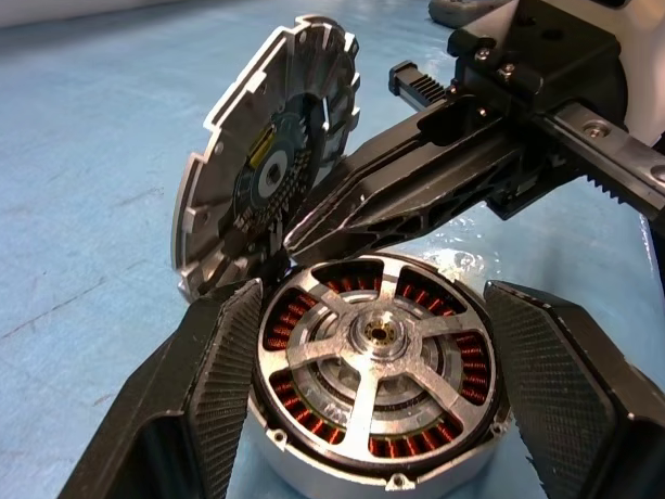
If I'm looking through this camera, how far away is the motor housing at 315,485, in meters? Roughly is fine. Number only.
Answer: 0.11
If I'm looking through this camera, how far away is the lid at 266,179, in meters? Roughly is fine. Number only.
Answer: 0.12
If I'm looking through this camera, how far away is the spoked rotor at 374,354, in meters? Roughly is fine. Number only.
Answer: 0.13
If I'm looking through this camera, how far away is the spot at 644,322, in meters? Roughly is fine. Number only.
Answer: 0.20
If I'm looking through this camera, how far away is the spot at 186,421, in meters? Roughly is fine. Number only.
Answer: 0.06
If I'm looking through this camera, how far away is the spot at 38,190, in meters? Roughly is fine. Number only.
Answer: 0.25
